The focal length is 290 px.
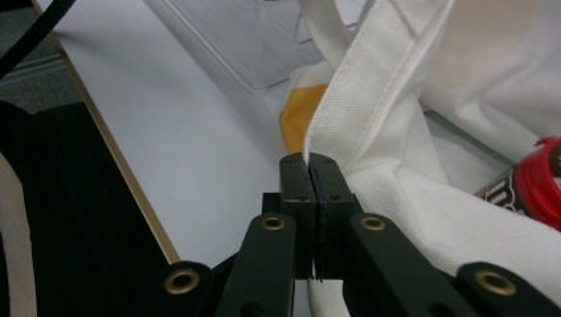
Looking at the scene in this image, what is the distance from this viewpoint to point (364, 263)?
62mm

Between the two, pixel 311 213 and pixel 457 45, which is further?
pixel 457 45

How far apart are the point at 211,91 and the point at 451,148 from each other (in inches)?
7.77

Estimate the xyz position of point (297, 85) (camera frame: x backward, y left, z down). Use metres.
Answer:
(-0.201, -0.012, -0.051)

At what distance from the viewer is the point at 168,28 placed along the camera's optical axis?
0.912ft

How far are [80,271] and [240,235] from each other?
0.447 feet

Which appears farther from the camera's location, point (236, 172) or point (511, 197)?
point (236, 172)

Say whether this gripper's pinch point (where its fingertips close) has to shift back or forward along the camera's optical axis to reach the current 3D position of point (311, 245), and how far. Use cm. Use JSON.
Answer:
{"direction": "back", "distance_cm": 3.1}

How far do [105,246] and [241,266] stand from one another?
0.719 feet

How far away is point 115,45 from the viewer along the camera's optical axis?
0.255m

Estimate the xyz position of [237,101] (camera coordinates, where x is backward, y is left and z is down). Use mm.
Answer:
(-233, 34, -46)

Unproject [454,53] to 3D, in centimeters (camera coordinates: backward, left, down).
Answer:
(-20.6, -12.6, -7.6)

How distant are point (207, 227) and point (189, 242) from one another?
1.2 cm

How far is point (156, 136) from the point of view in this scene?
8.05 inches

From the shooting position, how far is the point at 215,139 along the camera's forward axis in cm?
20.9

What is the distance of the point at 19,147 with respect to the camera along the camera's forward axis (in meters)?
0.267

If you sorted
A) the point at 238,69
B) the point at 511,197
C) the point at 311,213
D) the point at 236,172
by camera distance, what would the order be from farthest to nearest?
the point at 238,69, the point at 236,172, the point at 511,197, the point at 311,213

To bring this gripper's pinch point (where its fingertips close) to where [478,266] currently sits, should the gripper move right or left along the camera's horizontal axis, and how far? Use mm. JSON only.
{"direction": "right", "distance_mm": 32}

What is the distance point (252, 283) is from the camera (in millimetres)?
53

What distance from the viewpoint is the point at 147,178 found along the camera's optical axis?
185 mm

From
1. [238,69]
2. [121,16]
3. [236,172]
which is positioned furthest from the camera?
[121,16]

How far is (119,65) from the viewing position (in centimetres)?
24.1

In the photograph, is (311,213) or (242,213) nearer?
(311,213)

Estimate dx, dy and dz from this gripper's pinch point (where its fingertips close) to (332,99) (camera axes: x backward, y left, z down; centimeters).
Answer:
(0.0, -1.2, -2.9)

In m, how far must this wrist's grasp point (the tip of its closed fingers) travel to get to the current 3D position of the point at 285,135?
0.095

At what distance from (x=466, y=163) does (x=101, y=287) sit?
0.287m

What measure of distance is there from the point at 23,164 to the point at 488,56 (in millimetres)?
390
